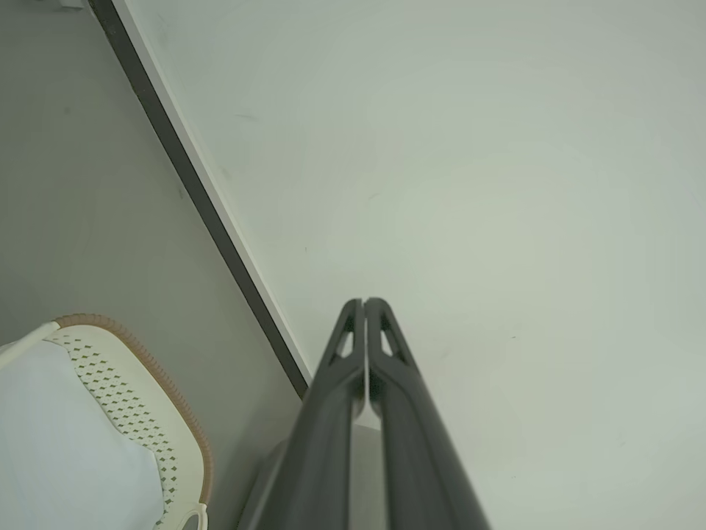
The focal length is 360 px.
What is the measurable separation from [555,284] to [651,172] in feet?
0.853

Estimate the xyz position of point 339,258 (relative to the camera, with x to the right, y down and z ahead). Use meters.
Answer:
(-0.028, -0.015, 0.790)

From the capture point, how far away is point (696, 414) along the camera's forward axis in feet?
2.694

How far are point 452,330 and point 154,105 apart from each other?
780 millimetres

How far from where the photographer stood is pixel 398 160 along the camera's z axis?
681 millimetres

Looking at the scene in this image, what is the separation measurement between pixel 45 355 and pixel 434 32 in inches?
27.40

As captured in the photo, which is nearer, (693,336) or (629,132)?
(629,132)

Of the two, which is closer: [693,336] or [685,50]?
[685,50]

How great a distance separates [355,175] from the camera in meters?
0.706

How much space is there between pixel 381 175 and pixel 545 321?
1.583 ft

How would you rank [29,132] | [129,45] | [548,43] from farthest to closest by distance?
1. [129,45]
2. [548,43]
3. [29,132]

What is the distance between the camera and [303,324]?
886mm

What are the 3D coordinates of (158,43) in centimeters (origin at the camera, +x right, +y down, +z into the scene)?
(-35.1, -40.1, 65.3)

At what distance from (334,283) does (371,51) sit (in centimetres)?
45.8

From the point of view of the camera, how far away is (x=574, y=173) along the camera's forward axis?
2.105ft

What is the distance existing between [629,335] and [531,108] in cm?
54.2

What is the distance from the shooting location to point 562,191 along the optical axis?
2.160ft

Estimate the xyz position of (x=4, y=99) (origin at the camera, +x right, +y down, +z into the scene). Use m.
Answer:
(-0.458, -0.219, 0.461)

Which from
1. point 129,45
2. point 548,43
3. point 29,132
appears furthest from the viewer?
point 129,45

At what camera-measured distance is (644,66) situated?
1.817 ft

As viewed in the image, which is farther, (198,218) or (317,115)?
(198,218)

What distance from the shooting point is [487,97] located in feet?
2.011

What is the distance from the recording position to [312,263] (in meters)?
0.807
